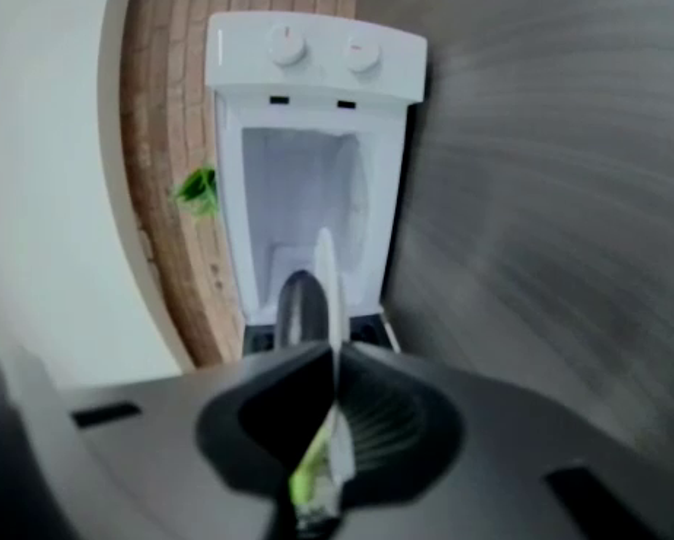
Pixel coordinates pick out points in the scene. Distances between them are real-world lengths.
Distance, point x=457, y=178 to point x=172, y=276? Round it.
0.90 m.
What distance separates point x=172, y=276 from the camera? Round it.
0.71 m.
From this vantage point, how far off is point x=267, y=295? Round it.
0.38 m.
